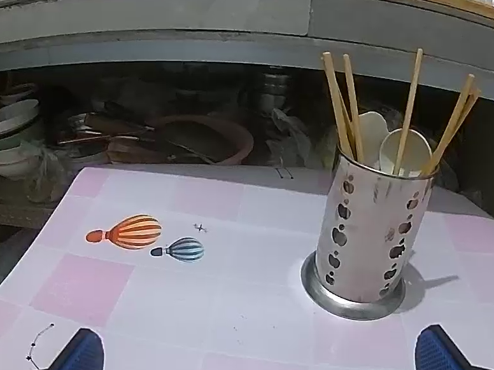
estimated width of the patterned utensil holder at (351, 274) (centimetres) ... 9
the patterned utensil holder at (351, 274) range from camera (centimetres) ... 38
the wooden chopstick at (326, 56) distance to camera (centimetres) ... 30
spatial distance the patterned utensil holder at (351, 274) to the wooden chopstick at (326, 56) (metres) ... 0.21
